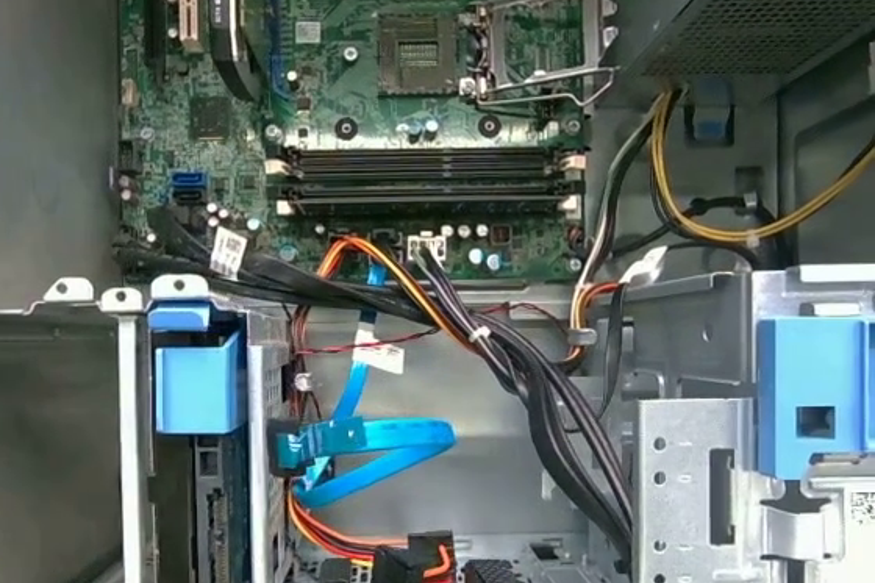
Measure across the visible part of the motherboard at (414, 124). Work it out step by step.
Actual span ≈ 24.3 cm
Edges: (122, 124), (586, 124)
Span in the image = 586 - 122 = 464 px
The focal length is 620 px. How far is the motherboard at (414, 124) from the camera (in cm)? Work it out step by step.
Depth = focal length · actual span / span in the image = 620 · 24.3 / 464 = 32.5 cm
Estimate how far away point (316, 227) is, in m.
0.313
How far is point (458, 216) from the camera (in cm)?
31.8
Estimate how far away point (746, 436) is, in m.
0.180
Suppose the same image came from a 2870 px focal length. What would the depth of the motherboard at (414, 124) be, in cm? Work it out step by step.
Depth = focal length · actual span / span in the image = 2870 · 24.3 / 464 = 150.3 cm
